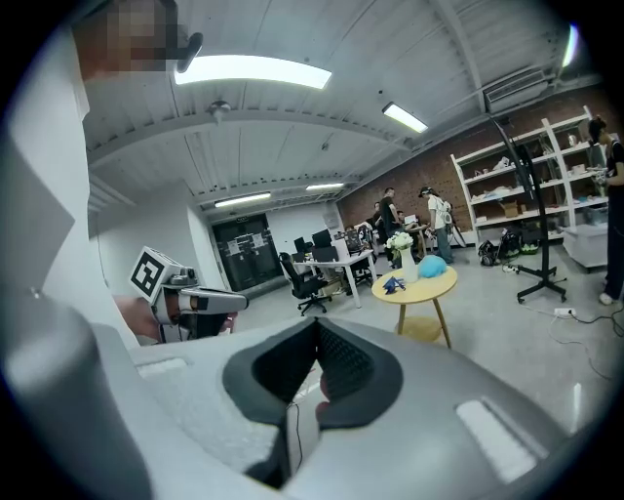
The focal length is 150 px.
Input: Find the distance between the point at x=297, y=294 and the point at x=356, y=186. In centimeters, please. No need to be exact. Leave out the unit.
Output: 392
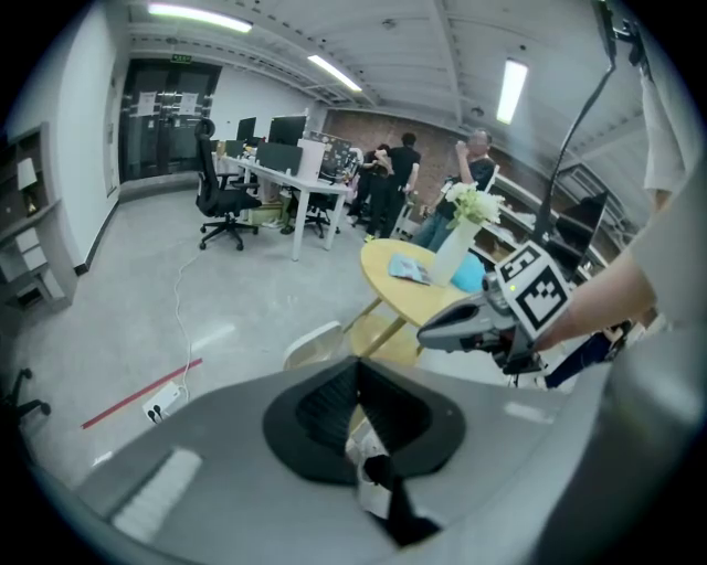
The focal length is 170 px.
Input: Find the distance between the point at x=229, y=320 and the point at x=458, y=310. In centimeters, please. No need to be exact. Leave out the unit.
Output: 116
